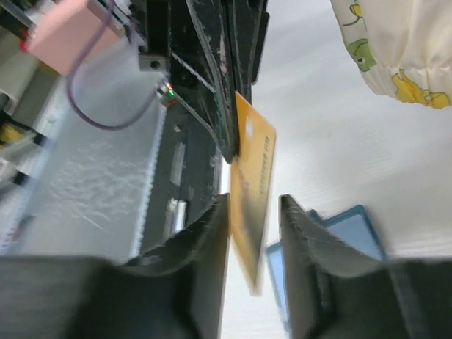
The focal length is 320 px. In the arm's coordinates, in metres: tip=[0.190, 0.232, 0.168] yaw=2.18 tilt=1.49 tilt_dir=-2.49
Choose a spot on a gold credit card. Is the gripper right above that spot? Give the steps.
Gold credit card: pixel (251, 164)
Where the gripper would land: (254, 199)
Gap right in the picture ≈ 0.005 m
Gap up in the picture ≈ 0.011 m
Picture right, in the arm's axes = (cos(yaw), sin(yaw)) = (cos(2.18), sin(2.18)) = (-0.572, 0.820)
Picture up, in the arm's axes = (-sin(yaw), cos(yaw)) = (-0.820, -0.572)
Move = gap right × picture right + gap up × picture up = 0.005 × (-0.572, 0.820) + 0.011 × (-0.820, -0.572) = (-0.012, -0.002) m
Goal = tip + move = (0.190, 0.232) + (-0.012, -0.002) = (0.178, 0.230) m
Distance to move = √((-0.012)² + (-0.002)²) = 0.012 m
Lined up (within 0.02 m)? 0.012 < 0.02, so yes
